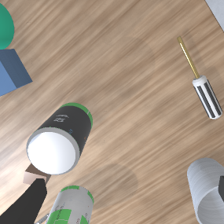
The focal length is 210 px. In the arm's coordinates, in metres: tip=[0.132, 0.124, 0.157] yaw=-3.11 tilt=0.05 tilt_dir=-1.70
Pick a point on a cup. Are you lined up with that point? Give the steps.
Cup: pixel (212, 203)
Where the gripper would land: (127, 96)
Offset right in the image ≈ 0.144 m
Offset up in the image ≈ -0.187 m
Image right, in the arm's axes = (cos(yaw), sin(yaw)) = (cos(-3.11), sin(-3.11)) = (-1.000, -0.032)
Image up, in the arm's axes = (-sin(yaw), cos(yaw)) = (0.032, -1.000)
Move = offset right · image right + offset up · image up = 0.144 · (-1.000, -0.032) + (-0.187) · (0.032, -1.000) = (-0.150, 0.182) m
Goal = tip + move = (0.132, 0.124) + (-0.150, 0.182) = (-0.018, 0.306) m
Distance to move = √((-0.150)² + 0.182²) = 0.236 m
Lined up (within 0.02 m)? 0.236 ≥ 0.02, so no
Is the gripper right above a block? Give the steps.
Block: pixel (34, 174)
Where the gripper would land: (127, 96)
Offset right in the image ≈ -0.164 m
Offset up in the image ≈ -0.122 m
Image right, in the arm's axes = (cos(yaw), sin(yaw)) = (cos(-3.11), sin(-3.11)) = (-1.000, -0.032)
Image up, in the arm's axes = (-sin(yaw), cos(yaw)) = (0.032, -1.000)
Move = offset right · image right + offset up · image up = -0.164 · (-1.000, -0.032) + (-0.122) · (0.032, -1.000) = (0.160, 0.127) m
Goal = tip + move = (0.132, 0.124) + (0.160, 0.127) = (0.292, 0.251) m
Distance to move = √(0.160² + 0.127²) = 0.204 m
Lined up (within 0.02 m)? 0.204 ≥ 0.02, so no
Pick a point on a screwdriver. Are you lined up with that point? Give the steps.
Screwdriver: pixel (203, 87)
Where the gripper would land: (127, 96)
Offset right in the image ≈ 0.117 m
Offset up in the image ≈ 0.015 m
Image right, in the arm's axes = (cos(yaw), sin(yaw)) = (cos(-3.11), sin(-3.11)) = (-1.000, -0.032)
Image up, in the arm's axes = (-sin(yaw), cos(yaw)) = (0.032, -1.000)
Move = offset right · image right + offset up · image up = 0.117 · (-1.000, -0.032) + 0.015 · (0.032, -1.000) = (-0.117, -0.019) m
Goal = tip + move = (0.132, 0.124) + (-0.117, -0.019) = (0.015, 0.105) m
Distance to move = √((-0.117)² + (-0.019)²) = 0.119 m
Lined up (within 0.02 m)? 0.119 ≥ 0.02, so no
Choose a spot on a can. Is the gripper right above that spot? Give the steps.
Can: pixel (60, 139)
Where the gripper would land: (127, 96)
Offset right in the image ≈ -0.081 m
Offset up in the image ≈ -0.020 m
Image right, in the arm's axes = (cos(yaw), sin(yaw)) = (cos(-3.11), sin(-3.11)) = (-1.000, -0.032)
Image up, in the arm's axes = (-sin(yaw), cos(yaw)) = (0.032, -1.000)
Move = offset right · image right + offset up · image up = -0.081 · (-1.000, -0.032) + (-0.020) · (0.032, -1.000) = (0.080, 0.023) m
Goal = tip + move = (0.132, 0.124) + (0.080, 0.023) = (0.212, 0.147) m
Distance to move = √(0.080² + 0.023²) = 0.083 m
Lined up (within 0.02 m)? 0.083 ≥ 0.02, so no
